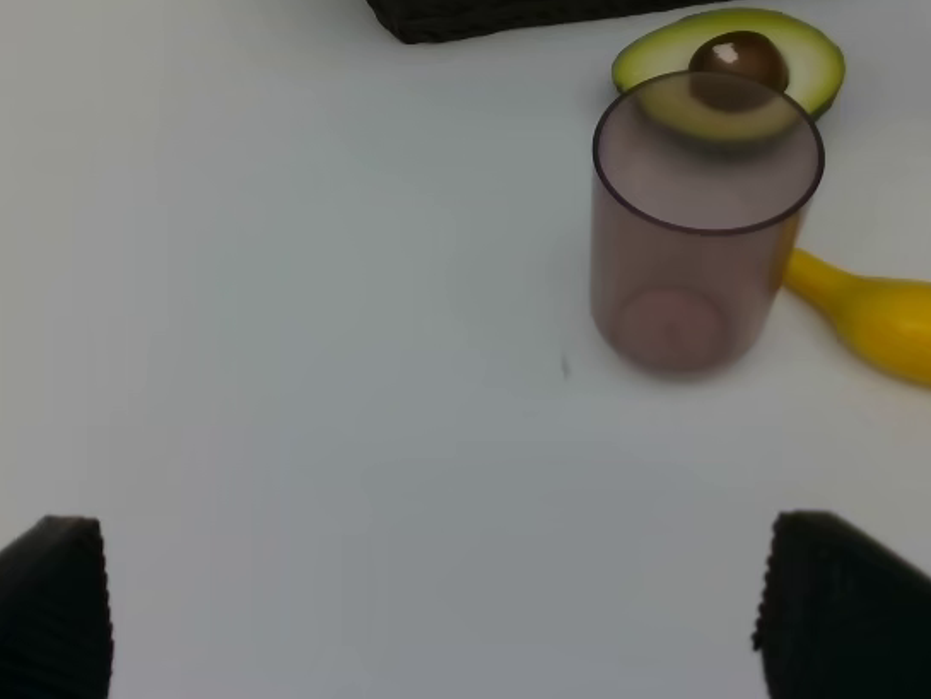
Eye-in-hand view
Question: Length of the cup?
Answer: I'd say 0.104m.

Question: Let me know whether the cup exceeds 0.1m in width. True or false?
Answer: False.

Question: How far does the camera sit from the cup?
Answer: Approximately 0.302m.

